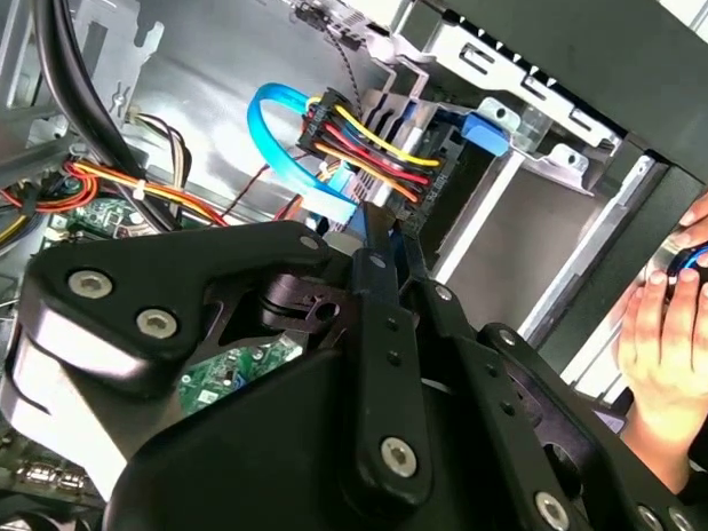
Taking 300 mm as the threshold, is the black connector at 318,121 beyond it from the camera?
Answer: No.
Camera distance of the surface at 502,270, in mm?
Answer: 257 mm.
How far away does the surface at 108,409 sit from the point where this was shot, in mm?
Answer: 65 mm.
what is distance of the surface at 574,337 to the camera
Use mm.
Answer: 189 mm.
